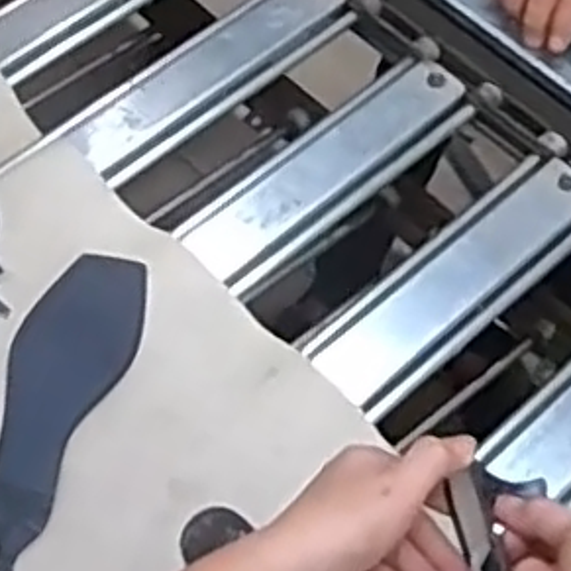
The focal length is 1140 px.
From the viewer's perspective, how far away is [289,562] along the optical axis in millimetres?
543

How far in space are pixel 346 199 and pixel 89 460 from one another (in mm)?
282

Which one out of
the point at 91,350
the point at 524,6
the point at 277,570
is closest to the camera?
the point at 277,570

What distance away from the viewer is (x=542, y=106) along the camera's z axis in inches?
36.39

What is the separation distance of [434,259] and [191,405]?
21.3 centimetres

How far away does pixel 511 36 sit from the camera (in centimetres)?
93.6

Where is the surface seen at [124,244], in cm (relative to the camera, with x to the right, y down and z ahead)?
(-11.9, -3.0, 83.3)

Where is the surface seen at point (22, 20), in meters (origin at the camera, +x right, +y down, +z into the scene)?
(-0.222, -0.224, 0.940)

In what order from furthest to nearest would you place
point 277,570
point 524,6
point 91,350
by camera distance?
point 524,6
point 91,350
point 277,570

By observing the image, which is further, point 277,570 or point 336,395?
point 336,395

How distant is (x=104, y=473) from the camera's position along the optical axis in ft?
2.433

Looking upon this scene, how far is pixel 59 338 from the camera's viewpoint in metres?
0.782

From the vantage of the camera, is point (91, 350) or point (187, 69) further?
point (187, 69)

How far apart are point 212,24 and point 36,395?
0.375m

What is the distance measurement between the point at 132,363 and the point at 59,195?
6.10 inches

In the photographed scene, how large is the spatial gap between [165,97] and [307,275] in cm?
29.2

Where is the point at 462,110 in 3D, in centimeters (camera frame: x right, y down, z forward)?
(14.0, -14.0, 91.9)

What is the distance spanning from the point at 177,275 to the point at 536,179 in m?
0.286

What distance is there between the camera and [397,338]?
0.818m

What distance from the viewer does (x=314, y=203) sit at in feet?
2.833

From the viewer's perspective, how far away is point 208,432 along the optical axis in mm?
758

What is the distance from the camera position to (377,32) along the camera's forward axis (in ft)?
3.211
